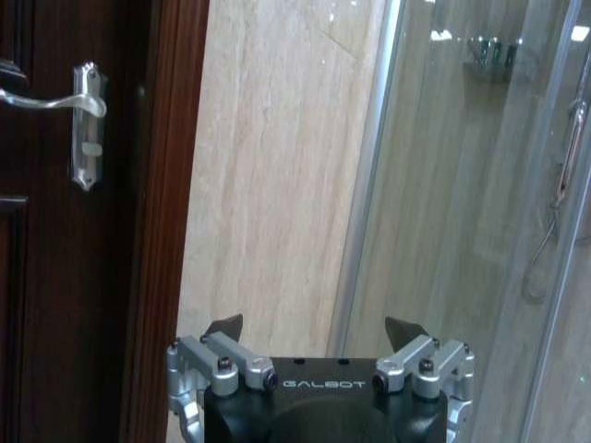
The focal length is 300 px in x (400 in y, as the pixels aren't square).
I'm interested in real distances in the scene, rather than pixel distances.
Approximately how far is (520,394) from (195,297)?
653 millimetres

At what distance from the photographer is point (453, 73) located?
0.686 metres

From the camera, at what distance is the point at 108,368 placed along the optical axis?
20.00 inches

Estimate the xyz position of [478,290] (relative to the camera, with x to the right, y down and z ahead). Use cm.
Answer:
(38.9, 10.7, 63.9)

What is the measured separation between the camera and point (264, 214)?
61.4 cm

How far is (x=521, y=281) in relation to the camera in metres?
0.597

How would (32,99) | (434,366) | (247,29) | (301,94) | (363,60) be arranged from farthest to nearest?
(363,60) > (301,94) > (247,29) > (32,99) > (434,366)

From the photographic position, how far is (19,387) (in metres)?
0.462

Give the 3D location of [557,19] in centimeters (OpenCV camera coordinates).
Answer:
(49.3, -28.9, 56.7)

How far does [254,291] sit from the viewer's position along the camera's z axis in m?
0.634

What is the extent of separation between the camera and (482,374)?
2.056 feet

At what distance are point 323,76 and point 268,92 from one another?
15.7 centimetres

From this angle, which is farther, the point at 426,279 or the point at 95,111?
the point at 426,279

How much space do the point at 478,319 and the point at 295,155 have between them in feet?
1.550

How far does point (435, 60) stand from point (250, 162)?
1.603 ft

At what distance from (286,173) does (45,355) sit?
0.471 meters

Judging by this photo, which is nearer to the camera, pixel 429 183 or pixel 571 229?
pixel 571 229

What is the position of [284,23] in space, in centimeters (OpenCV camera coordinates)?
(-2.3, -28.1, 56.2)

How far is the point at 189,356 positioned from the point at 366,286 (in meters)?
0.713

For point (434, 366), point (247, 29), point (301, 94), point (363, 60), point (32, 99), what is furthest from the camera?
point (363, 60)

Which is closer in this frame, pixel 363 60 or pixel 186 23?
pixel 186 23

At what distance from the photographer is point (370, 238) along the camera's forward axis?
0.805 m

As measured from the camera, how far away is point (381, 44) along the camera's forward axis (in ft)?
2.557
